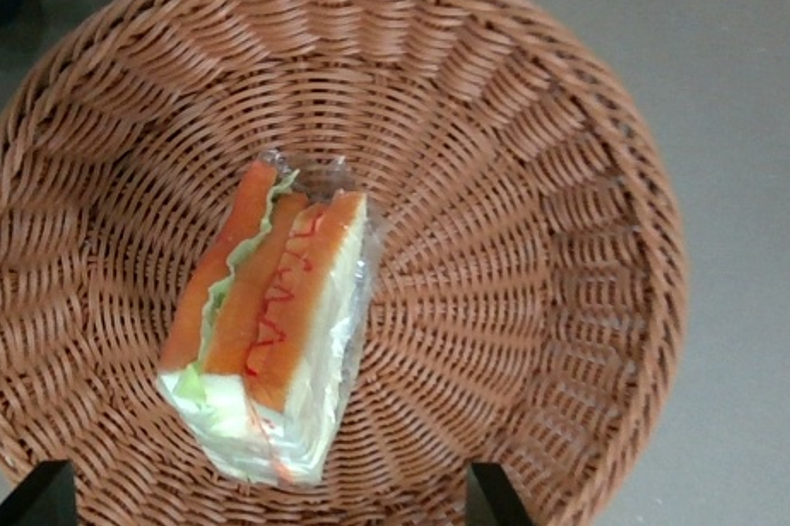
Calculate the end-effector-frame translation, excluding approach, that aligns the gripper with the wrapped sandwich at <271, 321>. Use cm. Leave out the unit. Positive means left and up.
Answer:
0.5, 2.6
Along the gripper's forward direction, how far do the fingertips have left to the wrapped sandwich at <271, 321>? Use cm. Leave out the unit.
Answer:
4.8
the round reddish-brown basket at <510, 151> less than 30cm from the end effector fingertips
(Y/N)
Answer:
Y
